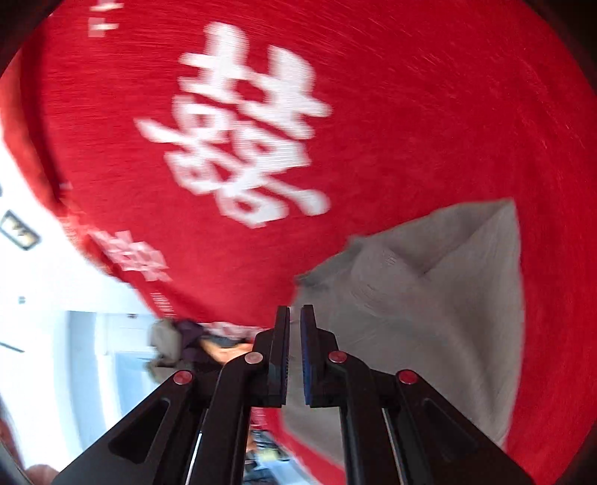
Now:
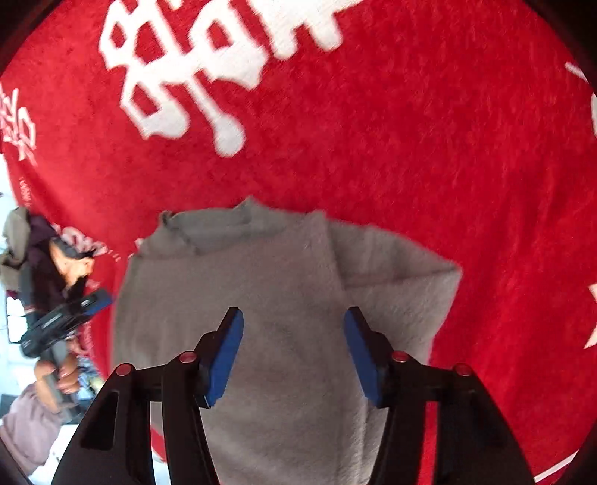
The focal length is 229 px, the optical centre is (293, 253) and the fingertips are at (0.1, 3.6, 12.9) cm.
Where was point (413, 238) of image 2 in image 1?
[471, 200]
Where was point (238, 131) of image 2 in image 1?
[319, 195]
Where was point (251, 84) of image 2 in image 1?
[305, 163]
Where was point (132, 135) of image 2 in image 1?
[246, 230]
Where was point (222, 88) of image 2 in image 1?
[290, 175]
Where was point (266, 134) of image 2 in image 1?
[335, 187]
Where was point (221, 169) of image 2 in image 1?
[324, 224]
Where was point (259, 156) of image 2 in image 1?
[341, 203]
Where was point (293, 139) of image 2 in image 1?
[352, 180]
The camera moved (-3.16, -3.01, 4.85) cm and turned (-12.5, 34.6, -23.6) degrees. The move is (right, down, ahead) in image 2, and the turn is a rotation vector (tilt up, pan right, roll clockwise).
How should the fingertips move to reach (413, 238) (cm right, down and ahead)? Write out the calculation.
Match in image 1: (471, 200)
Lens distortion: too large to triangulate
Depth ≈ 15.7 cm
Right of the camera ≈ 9.1 cm
Down from the camera ≈ -1.1 cm
Offset = (right, down, depth) − fingertips = (9.1, -1.1, 15.7) − (0.1, 3.6, 12.9) = (9.0, -4.7, 2.8) cm
Would closing now pinch that exact spot? no
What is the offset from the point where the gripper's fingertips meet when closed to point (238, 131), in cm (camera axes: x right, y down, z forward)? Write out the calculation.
Match in image 1: (319, 195)
Lens distortion: too large to triangulate
Depth ≈ 14.8 cm
Right of the camera ≈ -4.1 cm
Down from the camera ≈ -9.0 cm
Offset = (right, down, depth) − fingertips = (-4.1, -9.0, 14.8) − (0.1, 3.6, 12.9) = (-4.2, -12.6, 1.9) cm
Would closing now pinch that exact spot? no
